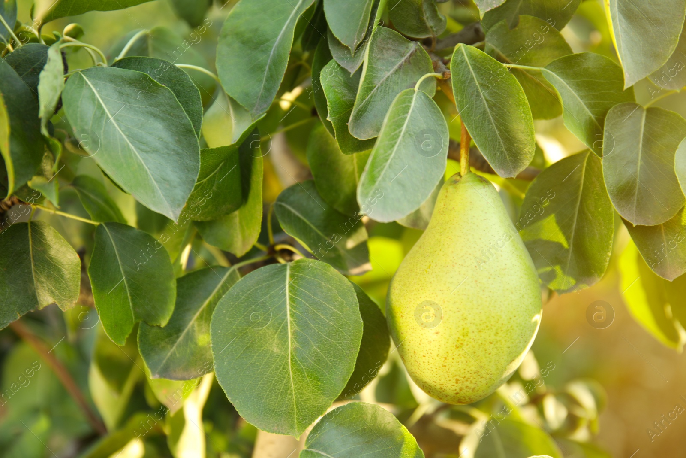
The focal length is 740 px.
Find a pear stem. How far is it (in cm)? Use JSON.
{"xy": [464, 150], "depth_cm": 33.4}
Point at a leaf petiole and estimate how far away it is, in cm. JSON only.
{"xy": [66, 215], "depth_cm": 33.6}
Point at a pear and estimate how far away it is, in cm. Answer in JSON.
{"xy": [464, 296], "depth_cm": 30.0}
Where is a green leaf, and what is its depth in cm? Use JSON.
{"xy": [285, 343], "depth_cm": 31.1}
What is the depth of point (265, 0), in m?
0.345
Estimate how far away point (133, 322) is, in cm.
33.7
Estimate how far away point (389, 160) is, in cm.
27.8
